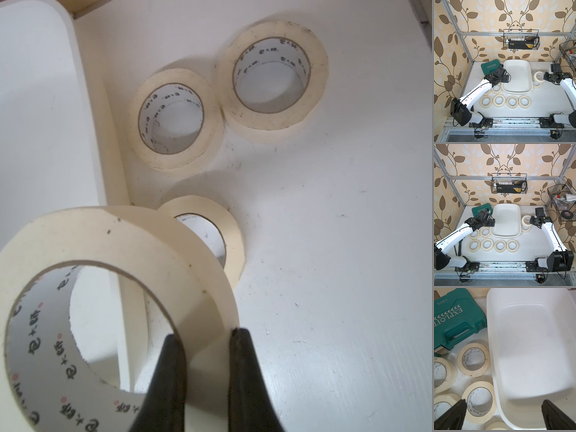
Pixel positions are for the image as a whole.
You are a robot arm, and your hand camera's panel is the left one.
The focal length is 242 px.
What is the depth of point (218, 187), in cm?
29.6
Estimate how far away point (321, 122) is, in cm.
28.0
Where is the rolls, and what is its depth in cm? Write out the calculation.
Location: (172, 79)
Edge pixels: (134, 95), (218, 149)
Apparent size = √((218 - 134)² + (149 - 95)²) = 100 px
Real size ≈ 11.8 cm
Depth = focal length × real size / apparent size = 242 × 11.8 / 100 = 28.6 cm
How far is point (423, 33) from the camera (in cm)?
27.0
